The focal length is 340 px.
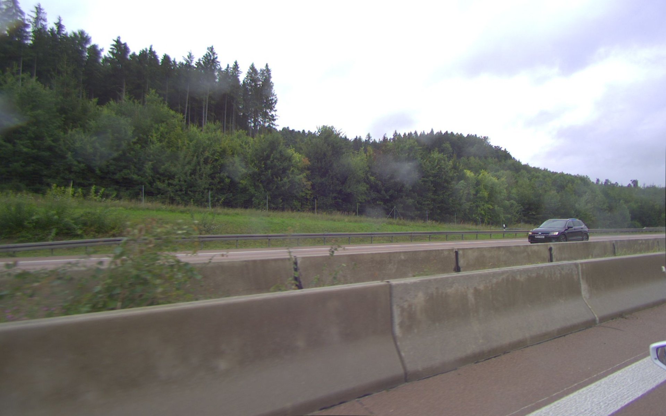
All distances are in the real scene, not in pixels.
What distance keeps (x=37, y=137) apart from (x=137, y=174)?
8779 millimetres

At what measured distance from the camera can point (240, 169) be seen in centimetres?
3628

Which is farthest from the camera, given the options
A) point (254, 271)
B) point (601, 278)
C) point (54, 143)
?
point (54, 143)

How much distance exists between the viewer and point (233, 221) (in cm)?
2663

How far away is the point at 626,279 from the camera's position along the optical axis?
5.91 meters

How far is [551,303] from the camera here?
4547mm

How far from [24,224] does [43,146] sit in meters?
12.8

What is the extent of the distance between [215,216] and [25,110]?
51.3ft

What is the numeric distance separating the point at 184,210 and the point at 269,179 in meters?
11.5

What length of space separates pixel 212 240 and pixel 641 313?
2232 cm

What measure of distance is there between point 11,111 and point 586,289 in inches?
1402

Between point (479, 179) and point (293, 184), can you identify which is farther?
point (479, 179)

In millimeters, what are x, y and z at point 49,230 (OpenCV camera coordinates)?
(-16679, 1099, 19920)

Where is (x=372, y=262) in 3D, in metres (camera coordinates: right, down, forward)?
(0.63, 0.85, 5.83)

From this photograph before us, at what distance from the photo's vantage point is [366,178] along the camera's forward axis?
43202mm

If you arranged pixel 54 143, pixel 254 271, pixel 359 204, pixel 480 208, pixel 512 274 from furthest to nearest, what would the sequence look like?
pixel 480 208, pixel 359 204, pixel 54 143, pixel 254 271, pixel 512 274

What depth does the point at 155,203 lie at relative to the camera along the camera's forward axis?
27160 millimetres

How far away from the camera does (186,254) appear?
14.0 metres

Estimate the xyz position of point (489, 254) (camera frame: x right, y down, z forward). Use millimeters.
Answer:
(3383, 936, 7497)

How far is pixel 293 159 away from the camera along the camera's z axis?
38.3 metres

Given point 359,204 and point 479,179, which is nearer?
point 359,204

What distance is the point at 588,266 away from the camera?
5.27 meters

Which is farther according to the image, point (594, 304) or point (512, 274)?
point (594, 304)
